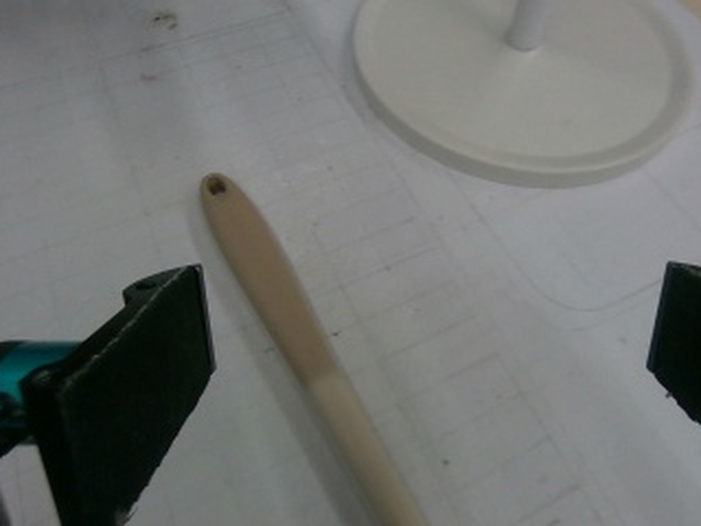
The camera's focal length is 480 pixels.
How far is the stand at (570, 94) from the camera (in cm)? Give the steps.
True size ≈ 19.0 cm
Endpoints: (364, 94), (688, 94)
Apparent size = 688 - 364 = 324 px
Distance = focal length · true size / apparent size = 480 · 19.0 / 324 = 28.1 cm
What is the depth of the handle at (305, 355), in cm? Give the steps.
True size ≈ 1.8 cm
Endpoints: (289, 365), (329, 343)
Apparent size = √((329 - 289)² + (365 - 343)²) = 46 px
Distance = focal length · true size / apparent size = 480 · 1.8 / 46 = 18.8 cm
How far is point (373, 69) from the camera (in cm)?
27.8
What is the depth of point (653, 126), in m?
0.264
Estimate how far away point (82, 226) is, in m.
0.231
